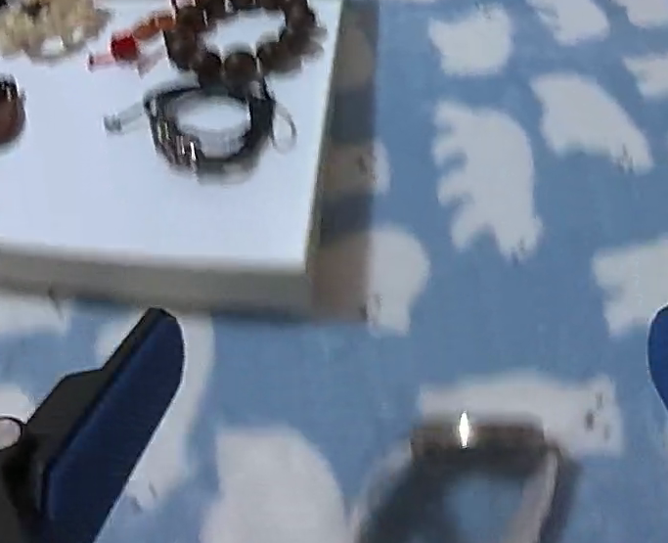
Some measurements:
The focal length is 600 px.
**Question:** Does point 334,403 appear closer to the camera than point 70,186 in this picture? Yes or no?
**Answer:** yes

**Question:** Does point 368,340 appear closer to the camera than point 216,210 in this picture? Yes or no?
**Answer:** yes

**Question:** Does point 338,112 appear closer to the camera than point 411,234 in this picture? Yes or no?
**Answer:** no

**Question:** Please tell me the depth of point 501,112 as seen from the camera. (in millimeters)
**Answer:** 303 mm

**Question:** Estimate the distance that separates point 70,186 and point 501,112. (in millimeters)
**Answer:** 230 mm

